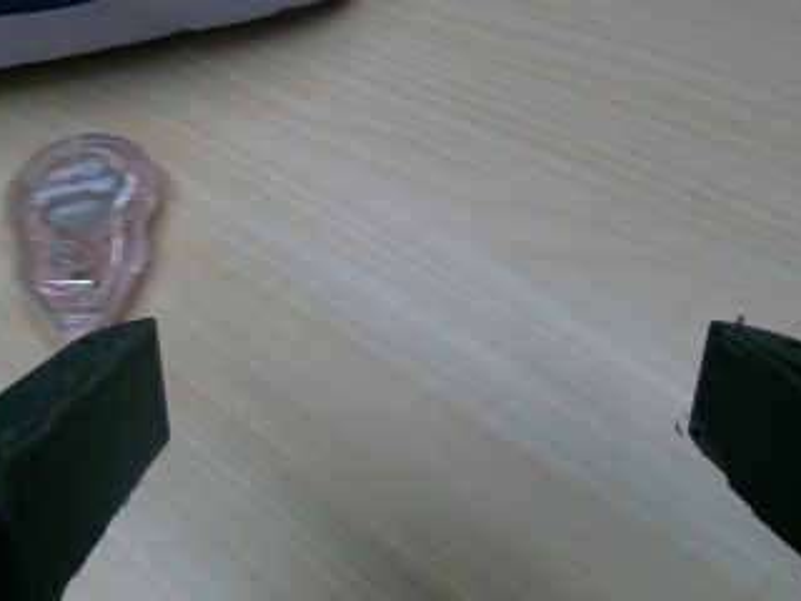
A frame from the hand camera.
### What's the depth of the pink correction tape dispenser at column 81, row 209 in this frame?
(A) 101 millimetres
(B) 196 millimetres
B

